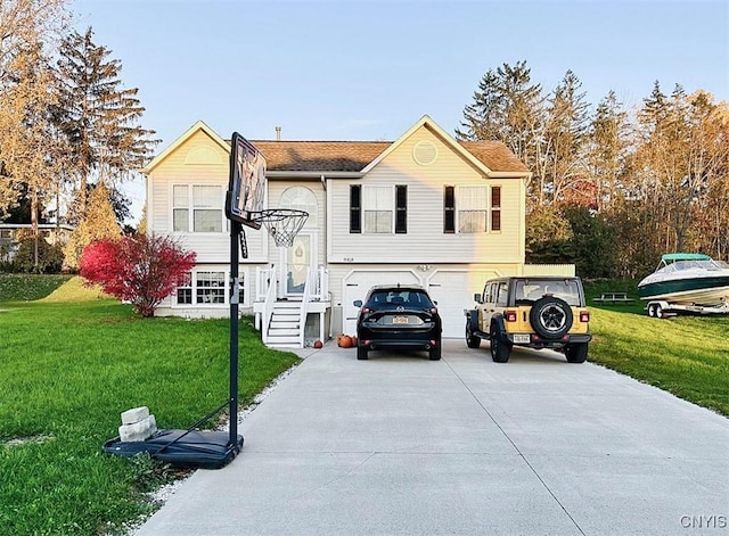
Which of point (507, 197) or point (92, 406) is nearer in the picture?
point (92, 406)

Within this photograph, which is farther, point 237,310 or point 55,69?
point 55,69

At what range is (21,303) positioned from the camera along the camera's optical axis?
29.4 meters

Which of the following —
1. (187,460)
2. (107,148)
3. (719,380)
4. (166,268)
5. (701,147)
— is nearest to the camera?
(187,460)

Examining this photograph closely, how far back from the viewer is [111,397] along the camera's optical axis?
7.39 m

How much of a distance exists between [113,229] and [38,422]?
33050 mm

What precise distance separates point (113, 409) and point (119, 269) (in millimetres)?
10956

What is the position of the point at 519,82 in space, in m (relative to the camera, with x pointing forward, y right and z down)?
(47.72, 13.47, -16.09)

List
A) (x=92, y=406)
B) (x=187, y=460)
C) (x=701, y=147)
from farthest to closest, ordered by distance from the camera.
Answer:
1. (x=701, y=147)
2. (x=92, y=406)
3. (x=187, y=460)

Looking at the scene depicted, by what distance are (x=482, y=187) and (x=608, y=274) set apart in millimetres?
21195

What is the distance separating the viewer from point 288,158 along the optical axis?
1948cm

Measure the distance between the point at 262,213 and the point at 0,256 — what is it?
40.6m

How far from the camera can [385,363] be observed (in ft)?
38.7

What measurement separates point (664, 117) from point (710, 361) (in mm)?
31305

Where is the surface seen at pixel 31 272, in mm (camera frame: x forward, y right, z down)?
(36938, -22350, 306)

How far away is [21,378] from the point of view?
868 cm

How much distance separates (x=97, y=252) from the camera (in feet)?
55.7

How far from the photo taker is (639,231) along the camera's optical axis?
36.5 metres

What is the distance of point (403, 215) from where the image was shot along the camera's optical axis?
18.0m

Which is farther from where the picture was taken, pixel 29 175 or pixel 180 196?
pixel 29 175

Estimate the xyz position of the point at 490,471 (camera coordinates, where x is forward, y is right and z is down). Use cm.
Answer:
(489, 112, 181)

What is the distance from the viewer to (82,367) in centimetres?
962

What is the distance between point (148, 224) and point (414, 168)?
894 centimetres
